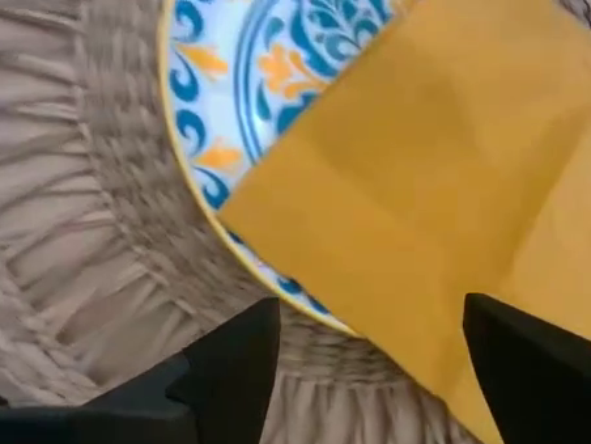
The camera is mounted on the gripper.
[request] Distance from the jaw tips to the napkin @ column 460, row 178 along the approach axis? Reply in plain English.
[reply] The forward offset of the napkin @ column 460, row 178 from the gripper's fingertips along the tool axis is 10.3 centimeters.
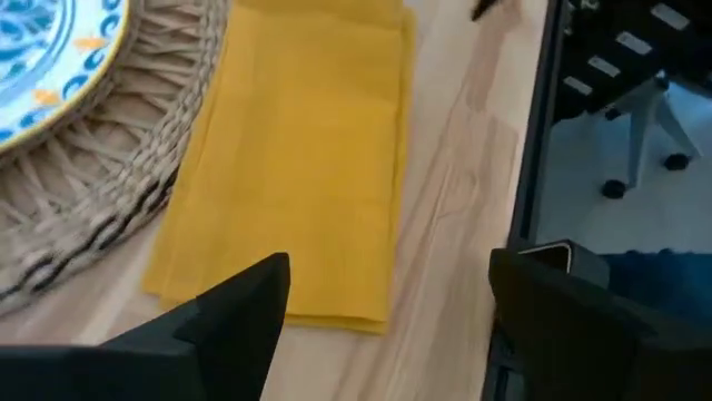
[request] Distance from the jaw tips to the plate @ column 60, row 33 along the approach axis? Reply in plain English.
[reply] The forward offset of the plate @ column 60, row 33 from the gripper's fingertips along the tool axis is 10.4 centimeters.
